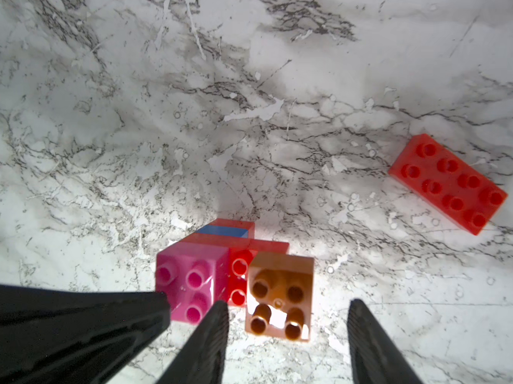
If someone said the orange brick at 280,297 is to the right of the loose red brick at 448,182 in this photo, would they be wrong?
yes

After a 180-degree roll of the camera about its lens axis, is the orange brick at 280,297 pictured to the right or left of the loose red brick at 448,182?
right

